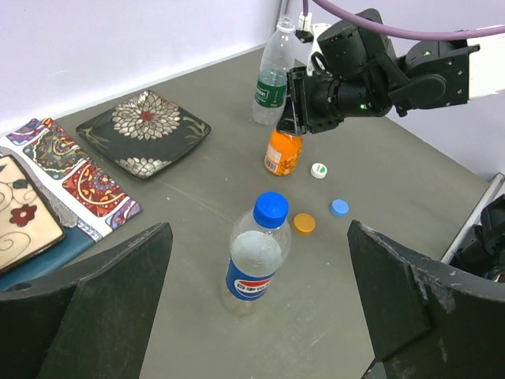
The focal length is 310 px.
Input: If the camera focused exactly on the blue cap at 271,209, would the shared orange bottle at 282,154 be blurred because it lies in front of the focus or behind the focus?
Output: behind the focus
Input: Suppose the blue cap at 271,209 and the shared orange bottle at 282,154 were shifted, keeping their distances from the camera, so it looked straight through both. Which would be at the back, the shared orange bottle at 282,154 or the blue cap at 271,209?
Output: the shared orange bottle
